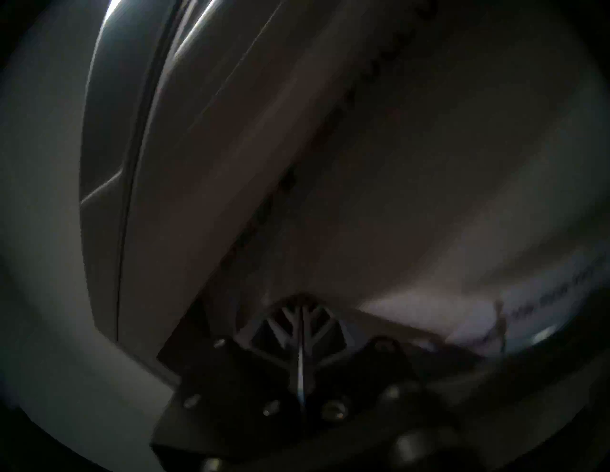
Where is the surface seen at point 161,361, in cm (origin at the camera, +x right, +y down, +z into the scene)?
(-8.7, 8.0, 13.1)

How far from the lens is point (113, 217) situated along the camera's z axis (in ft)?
0.235

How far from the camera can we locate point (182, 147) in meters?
0.050

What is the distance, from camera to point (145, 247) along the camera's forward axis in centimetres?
7.4

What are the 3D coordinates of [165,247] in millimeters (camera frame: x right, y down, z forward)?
(-44, 4, 72)

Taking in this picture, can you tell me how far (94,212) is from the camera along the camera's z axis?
2.95 inches

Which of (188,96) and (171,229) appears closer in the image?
(188,96)

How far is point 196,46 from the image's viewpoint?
3.7 centimetres

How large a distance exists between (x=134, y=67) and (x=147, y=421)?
4.251 feet

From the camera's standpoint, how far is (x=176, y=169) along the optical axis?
0.177ft

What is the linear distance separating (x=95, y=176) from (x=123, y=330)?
0.381 feet

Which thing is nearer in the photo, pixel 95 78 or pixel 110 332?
pixel 95 78

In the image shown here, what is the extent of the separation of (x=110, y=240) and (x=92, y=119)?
0.046 metres

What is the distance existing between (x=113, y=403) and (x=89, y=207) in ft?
4.023

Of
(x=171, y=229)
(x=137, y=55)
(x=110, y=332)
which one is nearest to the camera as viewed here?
(x=137, y=55)

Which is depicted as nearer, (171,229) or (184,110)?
(184,110)

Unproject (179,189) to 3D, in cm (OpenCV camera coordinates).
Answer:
(-3.2, -1.2, 5.8)

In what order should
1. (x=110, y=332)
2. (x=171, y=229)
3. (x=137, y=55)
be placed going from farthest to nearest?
(x=110, y=332) → (x=171, y=229) → (x=137, y=55)

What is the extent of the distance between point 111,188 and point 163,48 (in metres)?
0.047

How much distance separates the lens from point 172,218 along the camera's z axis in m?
0.064

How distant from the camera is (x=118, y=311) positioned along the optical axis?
119mm

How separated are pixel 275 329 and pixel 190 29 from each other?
0.304ft

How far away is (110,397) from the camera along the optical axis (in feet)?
2.525
